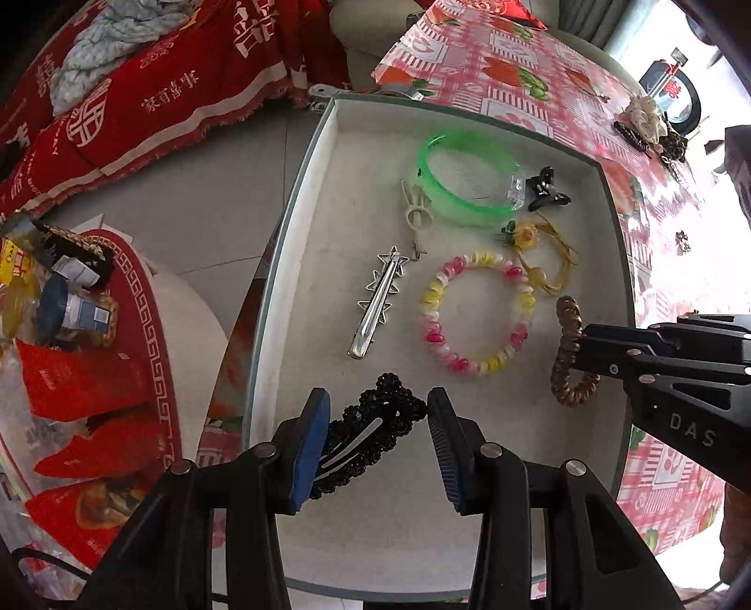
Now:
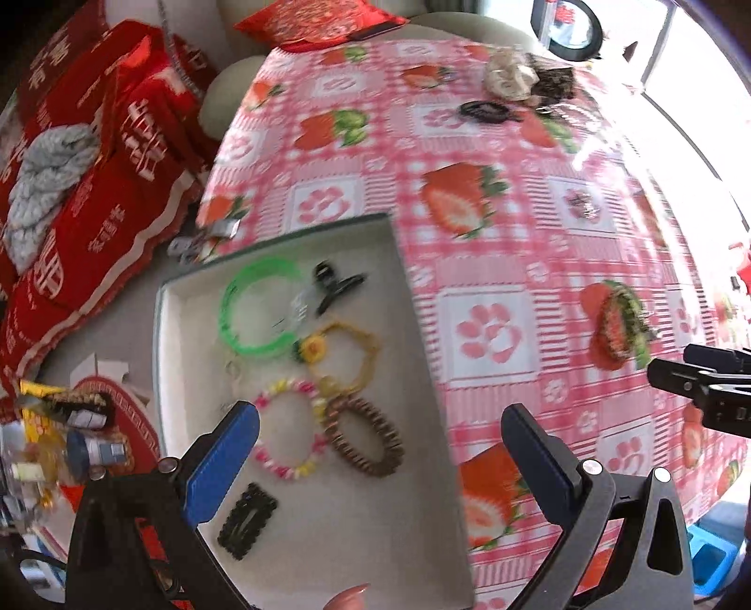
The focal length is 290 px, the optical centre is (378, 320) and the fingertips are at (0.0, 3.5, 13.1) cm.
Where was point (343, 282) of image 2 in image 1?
[558, 194]
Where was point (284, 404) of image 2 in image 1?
[479, 280]
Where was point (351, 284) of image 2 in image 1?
[561, 200]
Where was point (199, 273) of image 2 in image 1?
[394, 108]
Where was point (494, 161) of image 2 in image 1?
[636, 175]
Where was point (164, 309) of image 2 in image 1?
[326, 125]
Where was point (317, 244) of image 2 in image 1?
[524, 153]
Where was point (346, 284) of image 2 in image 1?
[559, 197]
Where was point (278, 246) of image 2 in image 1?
[498, 130]
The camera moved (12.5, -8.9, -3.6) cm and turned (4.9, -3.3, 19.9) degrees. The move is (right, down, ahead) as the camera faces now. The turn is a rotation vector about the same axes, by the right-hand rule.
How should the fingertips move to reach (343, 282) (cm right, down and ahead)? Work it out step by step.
In image 1: (558, 194)
Lens distortion: too large to triangulate
Depth ≈ 20.1 cm
Right of the camera = (x - centre x) * depth / focal length = (343 - 378) * 20.1 / 290 = -2.4 cm
Down from the camera = (y - centre y) * depth / focal length = (282 - 320) * 20.1 / 290 = -2.6 cm
From the fingertips = (right, down, depth) - fingertips = (-2.4, -2.6, 20.1) - (0.0, 3.5, 13.1) = (-2.4, -6.1, 7.0) cm
Between the fingers? no
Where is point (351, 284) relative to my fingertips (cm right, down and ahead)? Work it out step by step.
In image 1: (561, 200)
Lens distortion: too large to triangulate
Depth ≈ 20.3 cm
Right of the camera = (x - centre x) * depth / focal length = (351 - 378) * 20.3 / 290 = -1.9 cm
Down from the camera = (y - centre y) * depth / focal length = (284 - 320) * 20.3 / 290 = -2.5 cm
From the fingertips = (right, down, depth) - fingertips = (-1.9, -2.5, 20.3) - (0.0, 3.5, 13.1) = (-1.9, -6.0, 7.2) cm
Between the fingers? no
